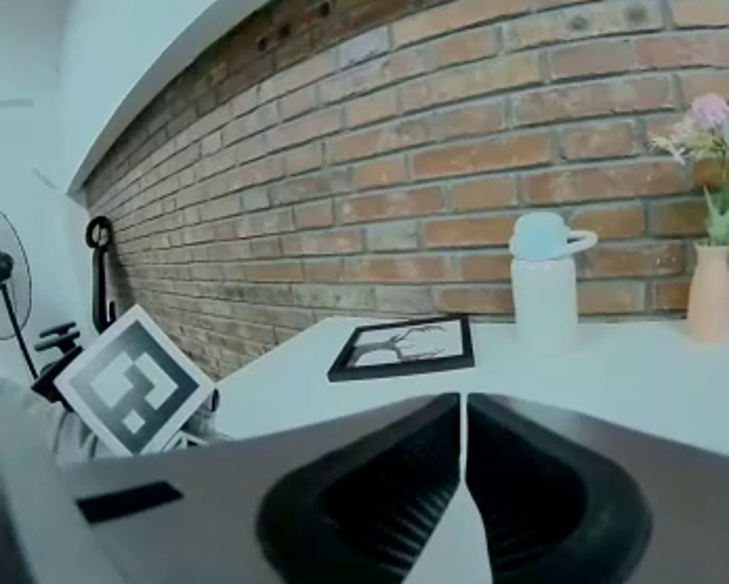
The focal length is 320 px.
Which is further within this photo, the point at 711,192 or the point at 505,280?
the point at 505,280

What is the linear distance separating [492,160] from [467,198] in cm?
7.1

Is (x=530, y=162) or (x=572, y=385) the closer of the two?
(x=572, y=385)

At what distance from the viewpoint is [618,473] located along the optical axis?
0.053m

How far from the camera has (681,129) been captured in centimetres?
17.5

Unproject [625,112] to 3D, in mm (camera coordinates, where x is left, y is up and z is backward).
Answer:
(-323, 226, -269)

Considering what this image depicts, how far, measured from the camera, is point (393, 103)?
467 millimetres

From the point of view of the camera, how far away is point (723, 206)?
182 millimetres

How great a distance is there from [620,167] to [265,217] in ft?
2.347

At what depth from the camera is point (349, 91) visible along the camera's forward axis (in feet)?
1.666

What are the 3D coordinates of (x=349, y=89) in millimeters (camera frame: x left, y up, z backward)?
(45, 353, -506)

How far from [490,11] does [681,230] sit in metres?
0.426

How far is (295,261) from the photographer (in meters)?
0.731

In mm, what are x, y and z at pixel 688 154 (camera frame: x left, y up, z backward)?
(-300, 122, -177)

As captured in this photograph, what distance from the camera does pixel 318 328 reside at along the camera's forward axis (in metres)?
0.653

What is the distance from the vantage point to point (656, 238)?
0.987ft

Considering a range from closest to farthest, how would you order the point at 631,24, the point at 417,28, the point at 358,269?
the point at 631,24, the point at 417,28, the point at 358,269

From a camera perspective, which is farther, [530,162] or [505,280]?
[505,280]

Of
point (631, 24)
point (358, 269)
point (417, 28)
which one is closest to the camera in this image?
point (631, 24)

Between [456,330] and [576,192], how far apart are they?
27.6 centimetres

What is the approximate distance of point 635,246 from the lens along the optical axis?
1.059 ft

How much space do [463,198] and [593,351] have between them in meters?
0.291

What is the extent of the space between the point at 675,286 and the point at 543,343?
21.7 cm
